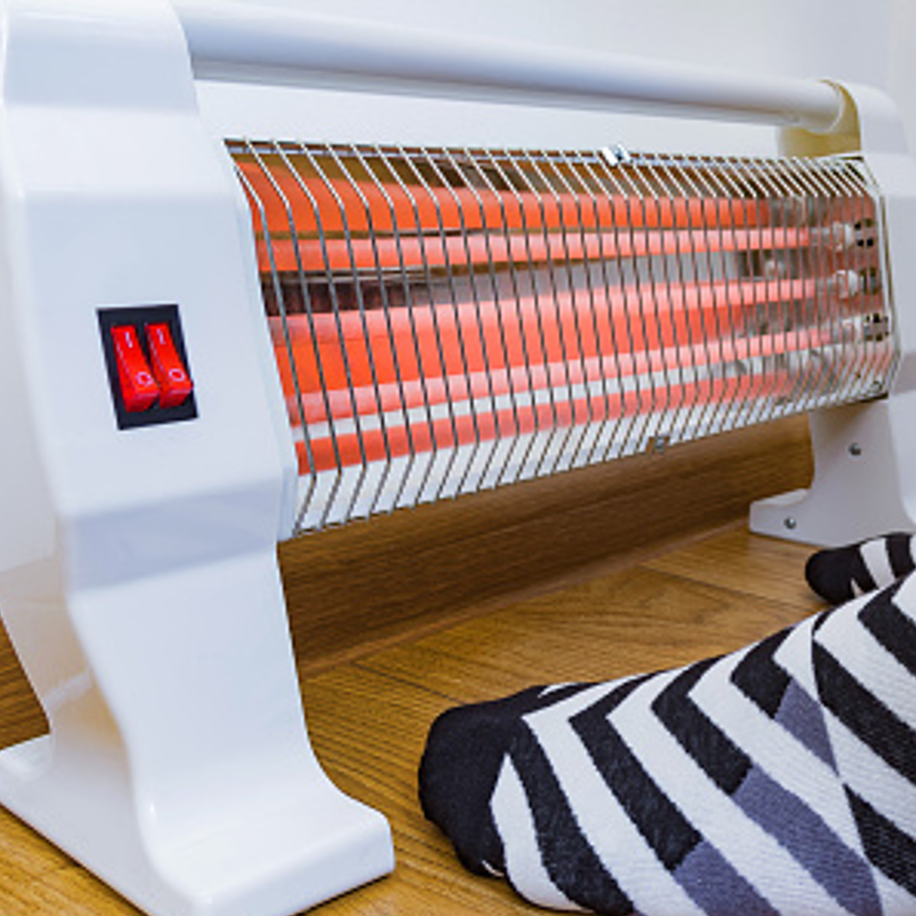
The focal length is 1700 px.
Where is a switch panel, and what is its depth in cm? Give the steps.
Position in the image: (146, 367)
Edges: (133, 308), (161, 422)
Size in pixels = sqrt((161 - 133)^2 + (422 - 308)^2) = 117 px
Physical size: about 3.4 cm
Depth = focal length * physical size / size in pixels = 1700 * 3.4 / 117 = 49.4 cm
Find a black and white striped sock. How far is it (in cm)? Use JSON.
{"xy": [871, 773], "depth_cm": 49.6}
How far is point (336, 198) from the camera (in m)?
0.571
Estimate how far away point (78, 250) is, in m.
0.477
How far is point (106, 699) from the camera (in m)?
0.498
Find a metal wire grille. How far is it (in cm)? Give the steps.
Position in the image: (548, 308)
Edges: (272, 327), (880, 284)
Size in pixels = sqrt((880 - 272)^2 + (327 - 284)^2) = 610 px
Physical size: about 23.5 cm
Depth = focal length * physical size / size in pixels = 1700 * 23.5 / 610 = 65.5 cm
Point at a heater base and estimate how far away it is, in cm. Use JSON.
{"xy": [198, 840], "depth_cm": 51.1}
